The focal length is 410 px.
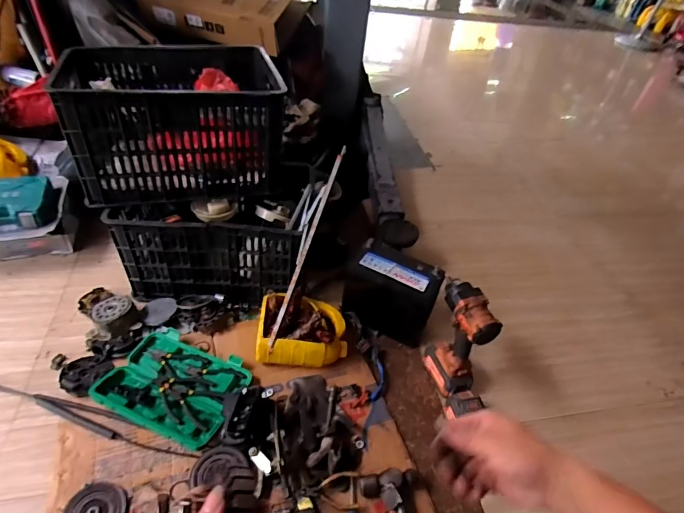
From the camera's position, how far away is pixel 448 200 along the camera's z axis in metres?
1.629

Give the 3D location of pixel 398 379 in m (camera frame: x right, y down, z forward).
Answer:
(0.146, 0.320, 1.076)

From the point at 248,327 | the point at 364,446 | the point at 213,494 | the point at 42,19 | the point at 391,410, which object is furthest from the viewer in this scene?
the point at 42,19

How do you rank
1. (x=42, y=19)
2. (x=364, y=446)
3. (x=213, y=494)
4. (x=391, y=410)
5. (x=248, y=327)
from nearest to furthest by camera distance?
(x=213, y=494) < (x=364, y=446) < (x=391, y=410) < (x=248, y=327) < (x=42, y=19)

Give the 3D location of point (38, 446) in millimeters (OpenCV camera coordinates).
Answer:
(-642, 402, 877)

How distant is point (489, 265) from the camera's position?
144.2 centimetres

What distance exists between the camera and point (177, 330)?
108.3 centimetres

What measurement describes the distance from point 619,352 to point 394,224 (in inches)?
28.55

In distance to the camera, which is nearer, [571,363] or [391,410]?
[391,410]

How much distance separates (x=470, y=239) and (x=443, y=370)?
0.649 m

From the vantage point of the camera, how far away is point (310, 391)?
99.2cm

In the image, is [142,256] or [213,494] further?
[142,256]

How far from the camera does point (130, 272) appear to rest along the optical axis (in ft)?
3.693

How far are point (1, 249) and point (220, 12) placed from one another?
45.35 inches

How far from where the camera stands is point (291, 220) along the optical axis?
1.169 metres

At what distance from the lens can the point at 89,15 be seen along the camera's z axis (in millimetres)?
1559

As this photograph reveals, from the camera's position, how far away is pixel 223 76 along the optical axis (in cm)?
107.6

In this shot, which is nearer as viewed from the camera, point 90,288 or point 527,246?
point 90,288

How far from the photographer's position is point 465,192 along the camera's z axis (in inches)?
64.77

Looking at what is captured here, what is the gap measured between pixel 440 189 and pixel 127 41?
4.465ft

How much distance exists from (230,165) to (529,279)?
3.482 feet

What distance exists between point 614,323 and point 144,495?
129.4 cm

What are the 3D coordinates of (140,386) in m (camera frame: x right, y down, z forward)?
(-0.459, 0.297, 0.947)
